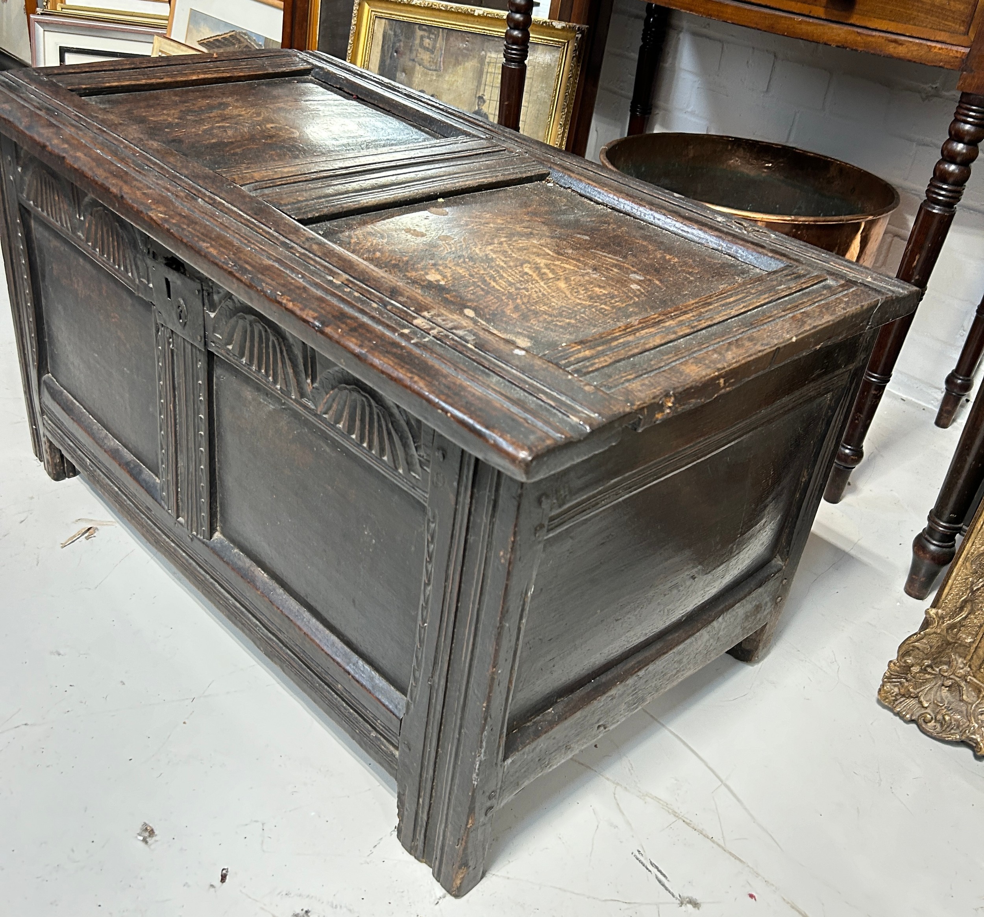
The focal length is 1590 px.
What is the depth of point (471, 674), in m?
1.623
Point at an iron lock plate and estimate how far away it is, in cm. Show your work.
Position in the image: (178, 303)
Endpoints: (156, 261), (203, 347)
Apparent span = sqrt((203 - 156)^2 + (347 - 261)^2) = 98 px
Actual span ≈ 11.4 cm
Distance from the camera = focal length * actual span / apparent span = 1590 * 11.4 / 98 = 185.0 cm
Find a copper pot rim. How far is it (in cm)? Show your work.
Position in the image: (758, 213)
Endpoints: (601, 149), (896, 208)
Apparent span = sqrt((896 - 601)^2 + (208 - 149)^2) = 301 px
Actual span ≈ 42.1 cm
Distance from the camera = focal length * actual span / apparent span = 1590 * 42.1 / 301 = 222.4 cm
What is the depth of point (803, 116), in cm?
285.9
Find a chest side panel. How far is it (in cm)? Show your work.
Position in the image: (672, 523)
Endpoints: (510, 714), (855, 342)
Apparent span = sqrt((855 - 510)^2 + (714 - 342)^2) = 507 px
Actual span ≈ 55.7 cm
Distance from the camera = focal length * actual span / apparent span = 1590 * 55.7 / 507 = 174.7 cm
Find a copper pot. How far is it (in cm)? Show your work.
Position in the image: (766, 187)
Endpoints: (610, 143), (888, 219)
Apparent span = sqrt((888 - 610)^2 + (219 - 143)^2) = 288 px
Actual span ≈ 47.6 cm
Distance from the camera = focal length * actual span / apparent span = 1590 * 47.6 / 288 = 262.8 cm
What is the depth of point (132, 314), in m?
1.948
